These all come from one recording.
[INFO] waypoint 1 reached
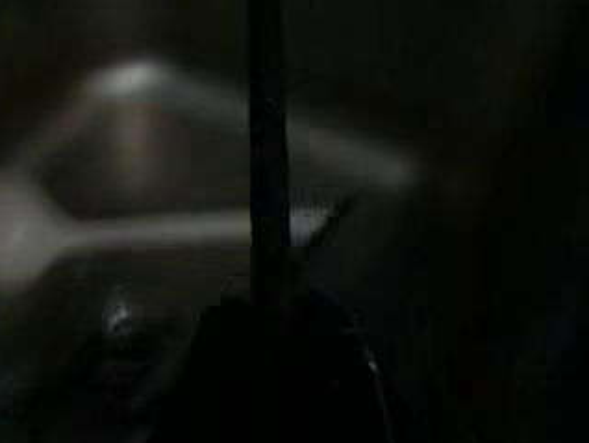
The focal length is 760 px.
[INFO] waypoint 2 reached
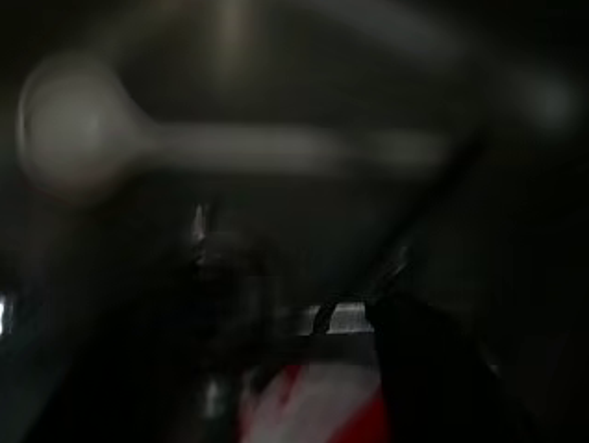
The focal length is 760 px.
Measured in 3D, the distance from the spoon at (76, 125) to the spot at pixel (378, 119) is 17.5 centimetres.
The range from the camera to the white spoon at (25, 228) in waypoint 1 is 45.7 centimetres.
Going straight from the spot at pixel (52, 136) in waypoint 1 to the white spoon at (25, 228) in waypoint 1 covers 9.3 centimetres.
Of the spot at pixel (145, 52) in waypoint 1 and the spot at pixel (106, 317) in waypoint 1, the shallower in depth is the spot at pixel (106, 317) in waypoint 1.
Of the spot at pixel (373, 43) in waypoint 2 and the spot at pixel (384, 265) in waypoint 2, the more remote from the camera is the spot at pixel (373, 43) in waypoint 2.
